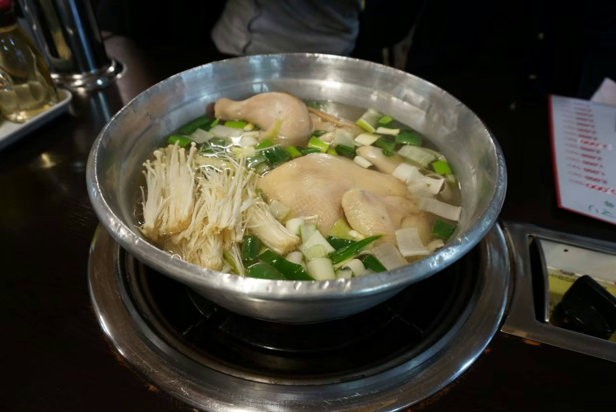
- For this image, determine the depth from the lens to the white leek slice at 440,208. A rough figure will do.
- Depth: 39 centimetres.
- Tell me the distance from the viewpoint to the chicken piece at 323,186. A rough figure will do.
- Roughly 38 centimetres from the viewpoint.
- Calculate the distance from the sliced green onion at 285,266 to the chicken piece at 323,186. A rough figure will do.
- About 8 centimetres apart.
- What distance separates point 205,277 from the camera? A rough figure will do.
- Roughly 26 centimetres from the viewpoint.
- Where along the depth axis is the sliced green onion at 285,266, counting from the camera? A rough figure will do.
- 33 centimetres, roughly.
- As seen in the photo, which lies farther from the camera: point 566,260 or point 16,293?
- Point 566,260 is further.
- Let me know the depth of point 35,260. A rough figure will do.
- Roughly 38 centimetres from the viewpoint.
